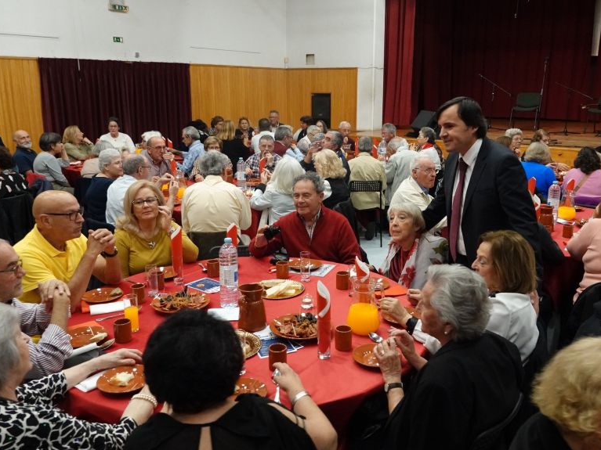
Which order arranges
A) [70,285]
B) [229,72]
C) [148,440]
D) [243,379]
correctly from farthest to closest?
[229,72]
[70,285]
[243,379]
[148,440]

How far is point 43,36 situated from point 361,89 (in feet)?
24.1

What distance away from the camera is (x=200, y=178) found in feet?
19.1

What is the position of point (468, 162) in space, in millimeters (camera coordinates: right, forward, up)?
(1032, 3044, 385)

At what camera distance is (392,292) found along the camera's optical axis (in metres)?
2.95

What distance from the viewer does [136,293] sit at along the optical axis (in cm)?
273

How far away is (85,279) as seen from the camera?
275 centimetres

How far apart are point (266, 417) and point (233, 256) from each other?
153 centimetres

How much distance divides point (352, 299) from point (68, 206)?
1646 millimetres

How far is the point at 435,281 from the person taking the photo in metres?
2.01

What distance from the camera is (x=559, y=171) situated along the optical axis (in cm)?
649

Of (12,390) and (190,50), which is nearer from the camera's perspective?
(12,390)

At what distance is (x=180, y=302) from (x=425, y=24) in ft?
42.3

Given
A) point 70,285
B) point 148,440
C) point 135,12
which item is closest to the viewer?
point 148,440

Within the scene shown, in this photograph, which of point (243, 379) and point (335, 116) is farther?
point (335, 116)

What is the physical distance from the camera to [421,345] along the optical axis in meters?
2.37

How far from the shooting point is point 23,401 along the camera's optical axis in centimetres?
185

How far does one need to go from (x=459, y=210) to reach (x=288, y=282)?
1158 mm

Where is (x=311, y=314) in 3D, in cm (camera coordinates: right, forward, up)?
(6, 256, -45)

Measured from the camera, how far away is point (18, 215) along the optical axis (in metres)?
5.27

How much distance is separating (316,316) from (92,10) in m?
10.1

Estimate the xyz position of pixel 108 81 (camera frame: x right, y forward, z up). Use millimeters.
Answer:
(-4048, 10899, 3054)

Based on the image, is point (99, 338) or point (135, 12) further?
point (135, 12)
